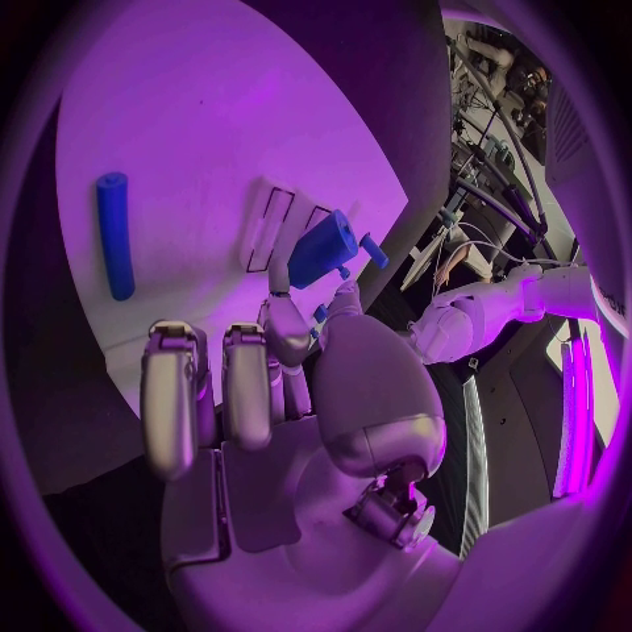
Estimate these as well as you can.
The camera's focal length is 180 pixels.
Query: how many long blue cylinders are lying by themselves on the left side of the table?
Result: just one
Query: Is the gap between the camera and the surface at (298, 242) smaller than 90 mm? (yes/no)
Result: No.
Query: How far from the camera would you say the blue peg at (323, 249) is, in mm?
Result: 128 mm.
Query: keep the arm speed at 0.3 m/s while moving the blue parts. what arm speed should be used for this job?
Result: 0.3 m/s
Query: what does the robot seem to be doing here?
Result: it seems to be picking up or placing a blue part on a white table.
Query: How far apart, point to point, are the blue peg at (323, 249) and the surface at (298, 242), in mm?
Result: 24 mm.
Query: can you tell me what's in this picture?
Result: a robot hand with metallic-looking fingers holds a blue part over a white table under purple light, with another blue piece lying on the table and cables and equipment in the background.
